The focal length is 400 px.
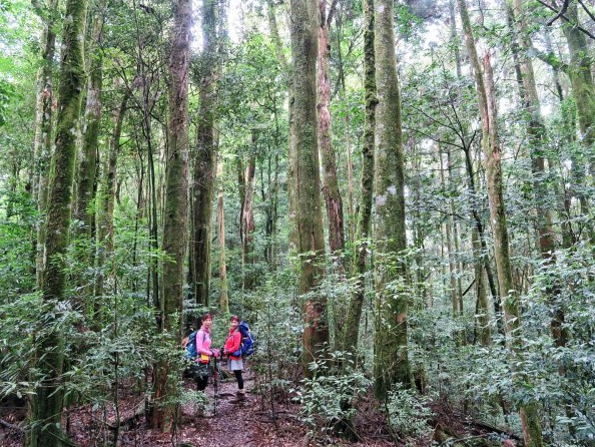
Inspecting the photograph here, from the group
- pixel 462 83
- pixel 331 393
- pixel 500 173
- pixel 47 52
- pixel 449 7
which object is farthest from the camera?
pixel 449 7

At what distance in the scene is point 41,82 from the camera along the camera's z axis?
10.00 meters

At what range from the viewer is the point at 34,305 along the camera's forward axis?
4.27m

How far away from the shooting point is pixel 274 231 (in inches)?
785

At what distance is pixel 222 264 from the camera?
17633mm

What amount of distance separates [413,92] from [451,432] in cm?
856

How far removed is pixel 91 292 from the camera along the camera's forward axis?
530 centimetres

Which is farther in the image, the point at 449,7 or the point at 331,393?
the point at 449,7

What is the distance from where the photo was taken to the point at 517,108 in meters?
10.7

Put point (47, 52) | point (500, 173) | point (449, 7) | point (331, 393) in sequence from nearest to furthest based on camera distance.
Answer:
point (331, 393) → point (500, 173) → point (47, 52) → point (449, 7)

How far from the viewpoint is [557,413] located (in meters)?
7.70

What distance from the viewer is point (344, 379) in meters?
5.35

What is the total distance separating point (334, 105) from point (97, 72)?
6024 mm

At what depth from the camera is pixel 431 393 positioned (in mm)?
8360

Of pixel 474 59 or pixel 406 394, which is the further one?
pixel 474 59

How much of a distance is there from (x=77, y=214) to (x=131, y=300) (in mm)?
3878

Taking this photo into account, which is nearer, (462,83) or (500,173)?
(500,173)

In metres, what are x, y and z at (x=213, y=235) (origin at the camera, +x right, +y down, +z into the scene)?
(-5.06, 0.70, 24.40)

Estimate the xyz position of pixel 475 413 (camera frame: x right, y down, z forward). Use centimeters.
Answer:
(424, 453, 960)

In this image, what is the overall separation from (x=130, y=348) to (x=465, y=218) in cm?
863

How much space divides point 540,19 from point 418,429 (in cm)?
1327

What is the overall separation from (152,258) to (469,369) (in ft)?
23.1

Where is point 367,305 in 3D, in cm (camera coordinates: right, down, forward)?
(130, 153, 752)
